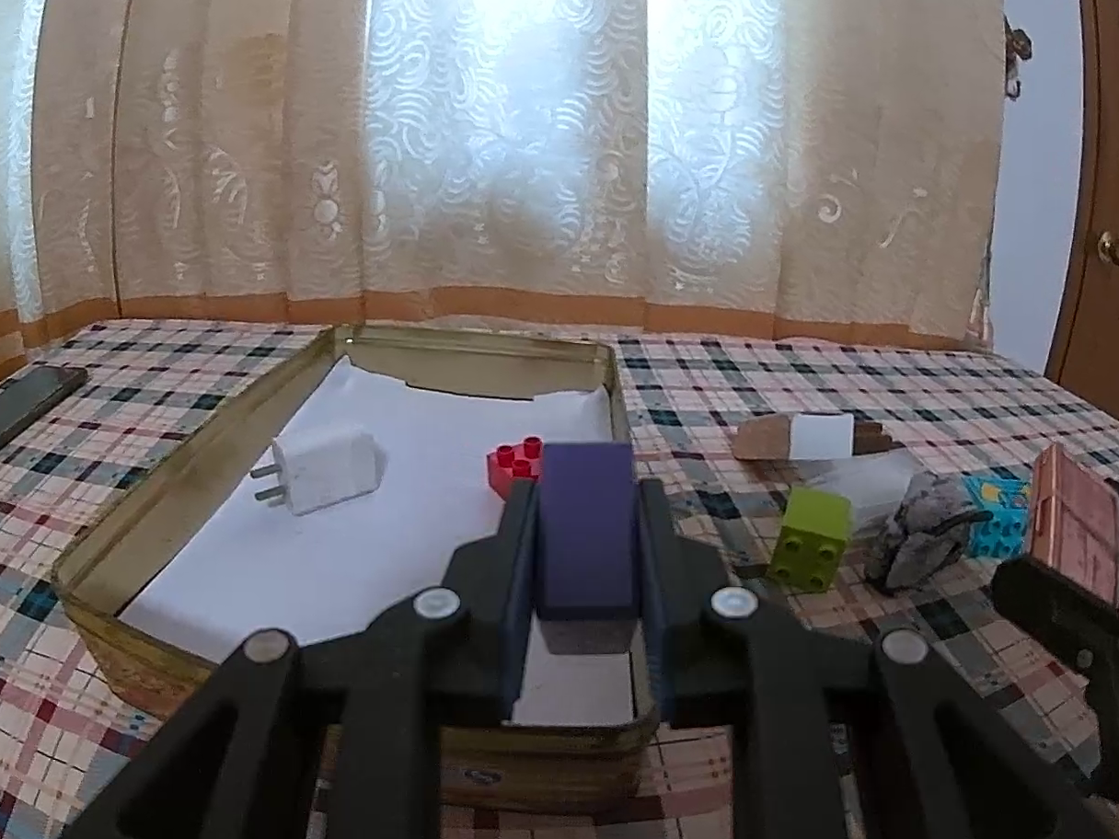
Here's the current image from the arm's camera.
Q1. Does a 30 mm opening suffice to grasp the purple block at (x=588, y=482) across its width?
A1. Yes

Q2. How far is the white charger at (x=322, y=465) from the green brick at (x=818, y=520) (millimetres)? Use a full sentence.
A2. The 3D distance between the white charger at (x=322, y=465) and the green brick at (x=818, y=520) comes to 228 mm.

